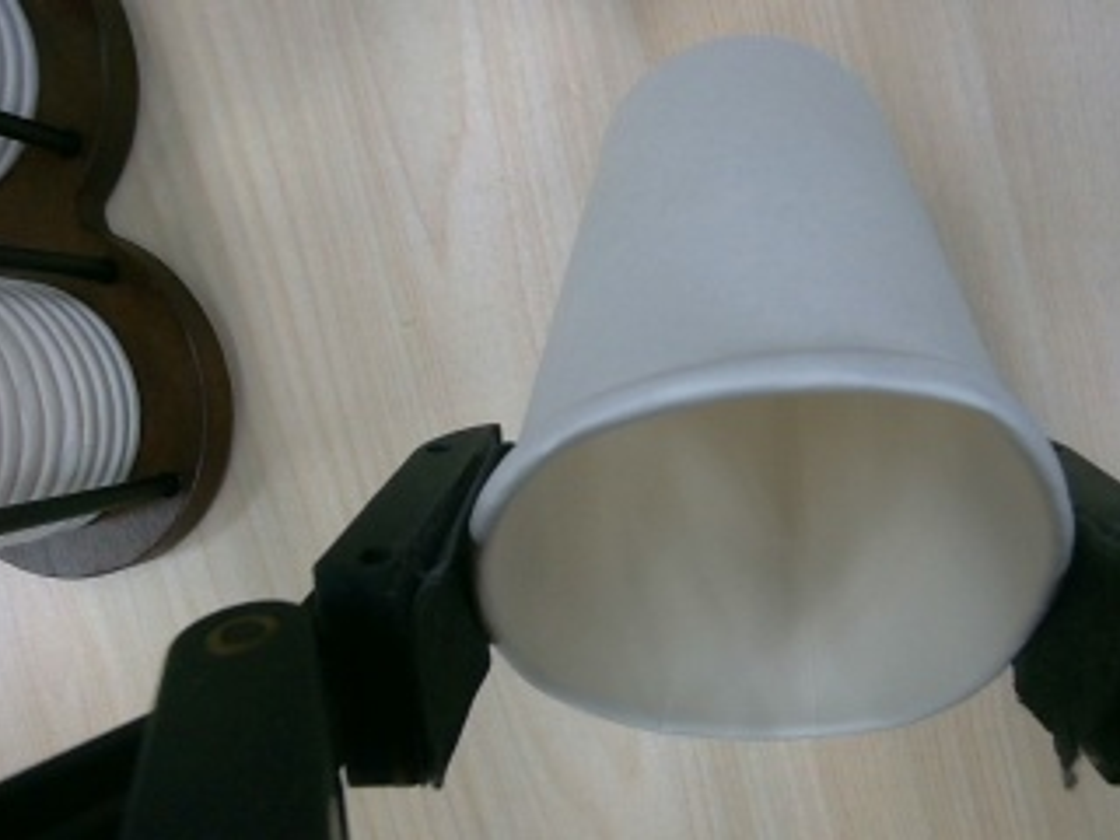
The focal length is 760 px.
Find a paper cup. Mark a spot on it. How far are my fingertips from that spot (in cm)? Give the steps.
Where the fingertips would meet: at (737, 470), depth ≈ 11.4 cm
Paper cup: at (747, 603), depth ≈ 9.3 cm
Ahead = object depth − fingertip depth = 9.3 − 11.4 = -2.1 cm
Right of the fingertips ≈ 0.0 cm
Down from the fingertips ≈ 1.5 cm
Distance = √(ahead² + right² + down²) = √((-2.1)² + 0.0² + 1.5²) = 2.6 cm
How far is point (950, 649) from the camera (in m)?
0.083
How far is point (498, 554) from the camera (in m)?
0.074
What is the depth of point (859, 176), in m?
0.081
